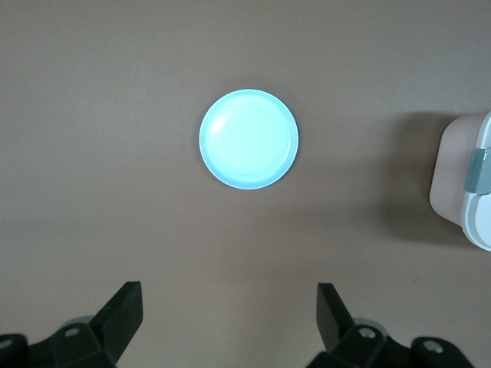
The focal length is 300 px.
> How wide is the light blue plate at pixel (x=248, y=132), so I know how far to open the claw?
7.3 in
